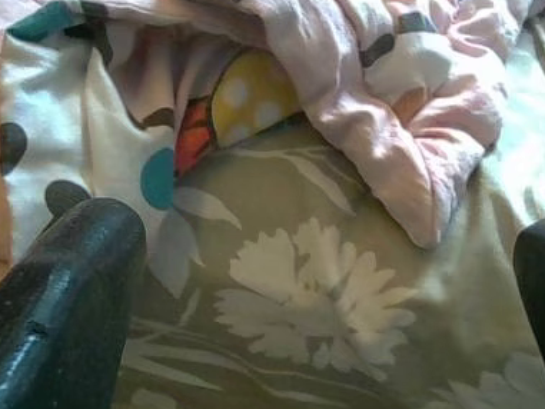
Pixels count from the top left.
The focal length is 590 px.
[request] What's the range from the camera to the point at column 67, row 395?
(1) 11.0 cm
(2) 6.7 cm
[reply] 2
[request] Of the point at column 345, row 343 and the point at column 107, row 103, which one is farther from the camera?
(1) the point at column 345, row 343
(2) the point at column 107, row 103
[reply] 1
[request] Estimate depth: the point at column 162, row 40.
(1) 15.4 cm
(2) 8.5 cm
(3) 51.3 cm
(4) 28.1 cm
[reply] 4
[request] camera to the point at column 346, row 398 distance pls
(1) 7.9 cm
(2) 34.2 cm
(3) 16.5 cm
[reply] 2
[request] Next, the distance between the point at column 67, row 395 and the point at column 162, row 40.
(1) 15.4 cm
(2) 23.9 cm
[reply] 2
